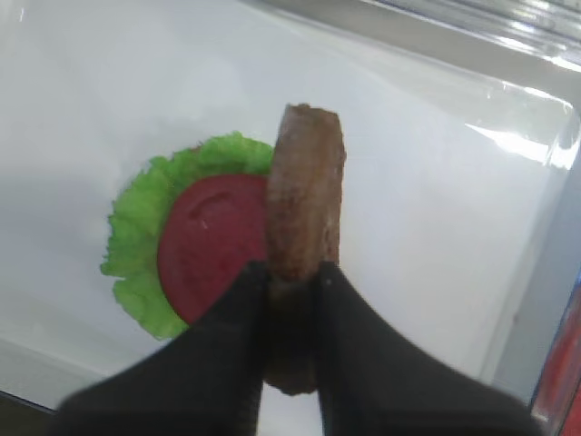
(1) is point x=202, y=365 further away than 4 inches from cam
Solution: No
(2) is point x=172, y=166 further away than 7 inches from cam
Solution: Yes
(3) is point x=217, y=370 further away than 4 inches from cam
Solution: No
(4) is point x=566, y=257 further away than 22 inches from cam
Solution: No
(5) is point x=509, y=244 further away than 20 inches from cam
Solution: No
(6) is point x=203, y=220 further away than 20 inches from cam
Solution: No
